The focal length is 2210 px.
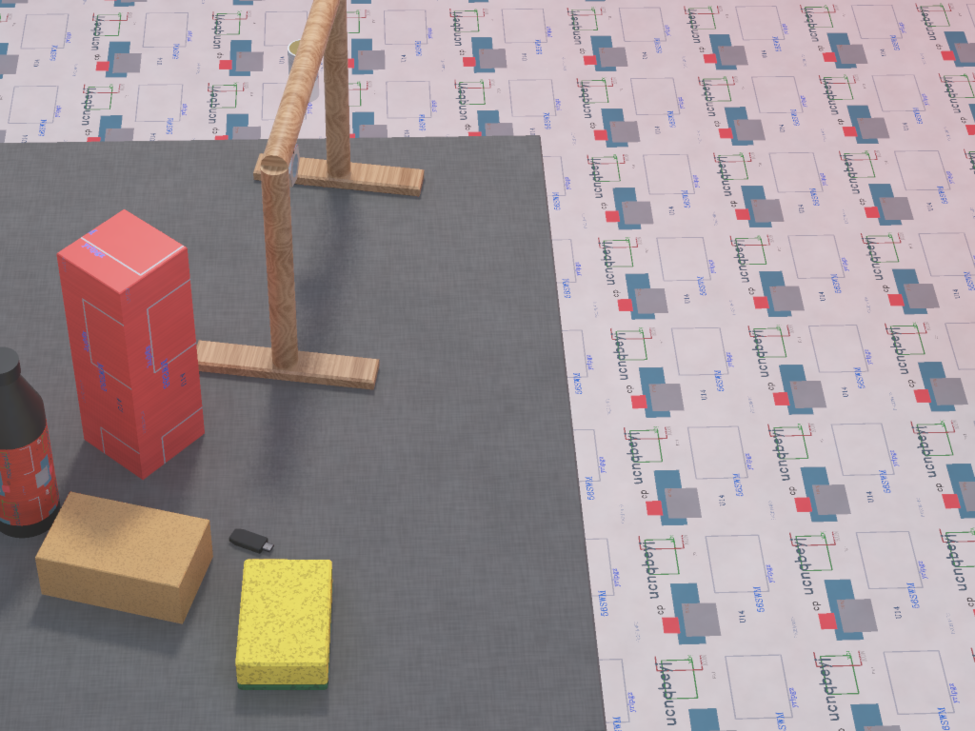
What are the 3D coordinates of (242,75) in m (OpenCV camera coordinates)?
(-0.414, -0.489, 3.730)

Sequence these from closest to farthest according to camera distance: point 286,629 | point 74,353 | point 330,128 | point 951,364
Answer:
1. point 286,629
2. point 74,353
3. point 330,128
4. point 951,364

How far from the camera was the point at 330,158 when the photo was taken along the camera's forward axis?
208.7 centimetres

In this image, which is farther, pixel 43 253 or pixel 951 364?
pixel 951 364

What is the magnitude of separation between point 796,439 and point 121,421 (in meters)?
1.536

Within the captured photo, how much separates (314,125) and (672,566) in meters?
1.085

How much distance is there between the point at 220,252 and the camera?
2036 mm

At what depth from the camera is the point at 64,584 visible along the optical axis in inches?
67.81

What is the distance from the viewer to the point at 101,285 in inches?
66.75

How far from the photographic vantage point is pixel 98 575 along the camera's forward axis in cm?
170.3

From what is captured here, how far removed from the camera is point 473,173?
6.979 ft

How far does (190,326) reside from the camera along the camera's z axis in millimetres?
1779

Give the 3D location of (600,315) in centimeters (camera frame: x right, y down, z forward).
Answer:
(16.9, -7.5, 332.1)

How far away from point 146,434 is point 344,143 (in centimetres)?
40.6

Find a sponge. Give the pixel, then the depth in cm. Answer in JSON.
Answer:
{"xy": [285, 624], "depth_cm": 168.1}

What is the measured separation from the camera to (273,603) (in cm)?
169.6

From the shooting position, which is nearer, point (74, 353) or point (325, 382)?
point (74, 353)

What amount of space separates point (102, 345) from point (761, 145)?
6.737 feet
